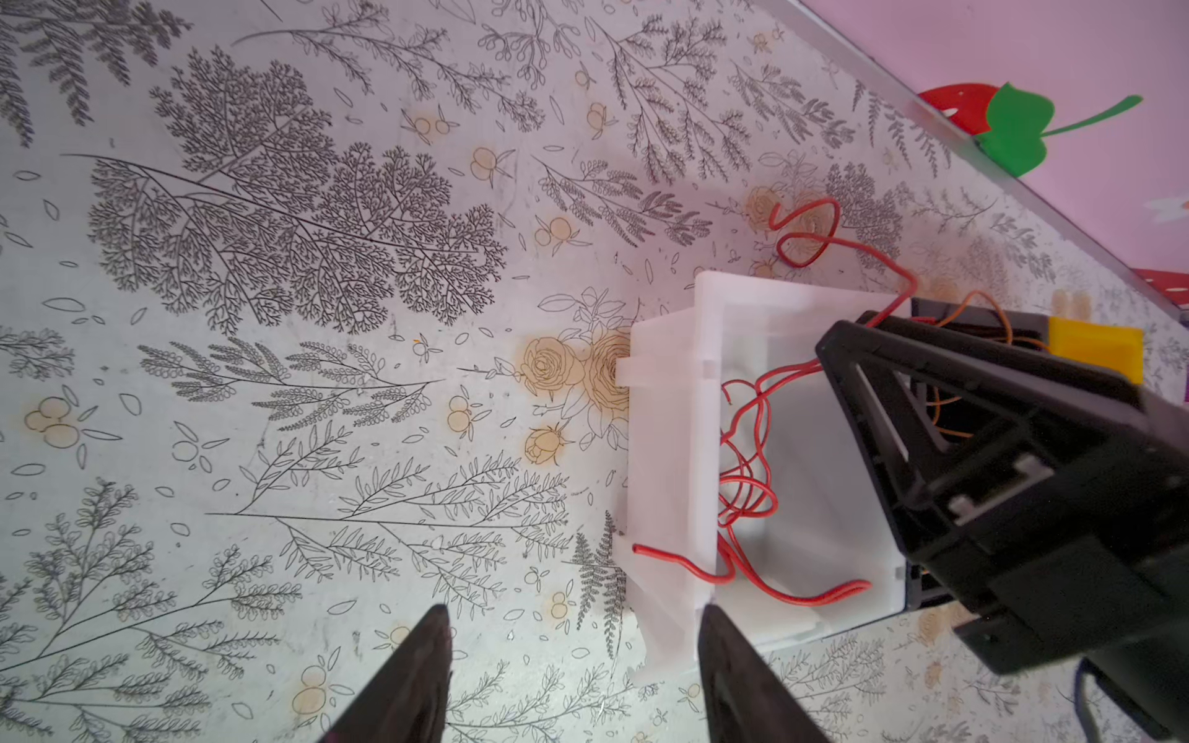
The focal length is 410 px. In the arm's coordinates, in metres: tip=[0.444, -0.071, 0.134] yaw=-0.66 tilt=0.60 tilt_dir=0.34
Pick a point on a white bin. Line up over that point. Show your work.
White bin: pixel (740, 308)
Spot straight below the gripper: (488, 504)
Gap right in the picture ~ 0.088 m
Gap up in the picture ~ 0.084 m
Picture right, in the arm's axes = (cos(yaw), sin(yaw)) = (cos(-0.66), sin(-0.66)) = (0.790, -0.613)
Picture up, in the arm's axes = (-sin(yaw), cos(yaw)) = (0.613, 0.790)
Move = gap right * picture right + gap up * picture up = 0.088 * (0.790, -0.613) + 0.084 * (0.613, 0.790) = (0.121, 0.012) m
New position = tip + move = (0.444, -0.071) + (0.121, 0.012) = (0.565, -0.059) m
Distance to move = sqrt(0.121**2 + 0.012**2) = 0.122 m
Lined up before the move (within 0.02 m)? 0.122 >= 0.02, so no
